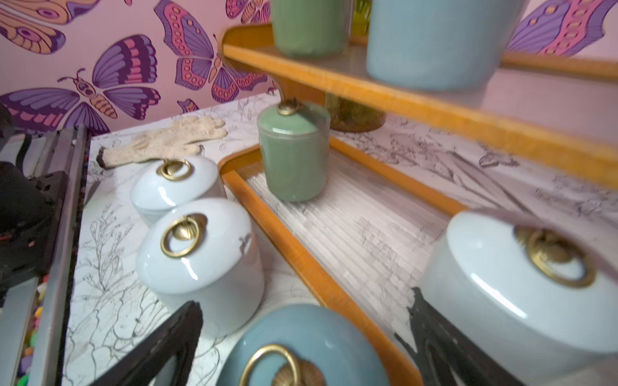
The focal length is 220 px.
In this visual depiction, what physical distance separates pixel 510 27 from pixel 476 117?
0.224ft

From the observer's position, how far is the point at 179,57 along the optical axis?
1.761 ft

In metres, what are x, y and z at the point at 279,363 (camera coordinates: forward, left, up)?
(0.085, 0.009, -0.064)

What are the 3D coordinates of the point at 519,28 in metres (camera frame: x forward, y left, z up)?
(0.412, -0.411, 0.286)

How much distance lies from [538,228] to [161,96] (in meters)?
0.697

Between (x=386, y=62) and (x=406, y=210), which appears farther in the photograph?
(x=406, y=210)

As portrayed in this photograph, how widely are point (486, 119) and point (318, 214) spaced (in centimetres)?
20.1

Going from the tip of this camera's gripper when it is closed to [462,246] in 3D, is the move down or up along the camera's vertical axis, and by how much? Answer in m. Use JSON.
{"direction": "up", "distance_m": 0.023}

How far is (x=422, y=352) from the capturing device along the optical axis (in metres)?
0.086

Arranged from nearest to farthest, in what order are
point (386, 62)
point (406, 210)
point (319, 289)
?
1. point (386, 62)
2. point (319, 289)
3. point (406, 210)

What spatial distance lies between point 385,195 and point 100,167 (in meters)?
0.445

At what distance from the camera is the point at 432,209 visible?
0.875 ft

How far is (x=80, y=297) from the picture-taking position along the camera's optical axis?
0.203 metres

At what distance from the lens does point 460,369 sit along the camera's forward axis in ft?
0.216

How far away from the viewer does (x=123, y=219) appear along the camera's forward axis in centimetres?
27.5

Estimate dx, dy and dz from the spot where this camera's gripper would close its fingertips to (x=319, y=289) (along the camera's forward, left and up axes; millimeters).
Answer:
(83, -12, -26)

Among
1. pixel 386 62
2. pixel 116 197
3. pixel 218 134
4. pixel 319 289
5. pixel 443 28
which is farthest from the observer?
pixel 218 134

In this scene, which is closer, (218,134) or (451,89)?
(451,89)

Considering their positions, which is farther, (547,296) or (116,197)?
(116,197)

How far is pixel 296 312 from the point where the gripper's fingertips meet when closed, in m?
0.015

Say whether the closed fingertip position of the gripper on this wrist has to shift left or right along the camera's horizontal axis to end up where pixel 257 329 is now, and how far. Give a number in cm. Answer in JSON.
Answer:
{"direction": "left", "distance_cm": 2.2}

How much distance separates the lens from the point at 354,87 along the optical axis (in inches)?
4.68

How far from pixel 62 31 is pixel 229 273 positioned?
59.9 centimetres

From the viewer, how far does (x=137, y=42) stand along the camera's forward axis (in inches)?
18.90

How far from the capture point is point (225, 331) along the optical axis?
0.166 m

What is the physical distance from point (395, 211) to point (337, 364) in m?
0.206

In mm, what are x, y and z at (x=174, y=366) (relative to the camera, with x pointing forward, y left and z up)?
(82, 49, -63)
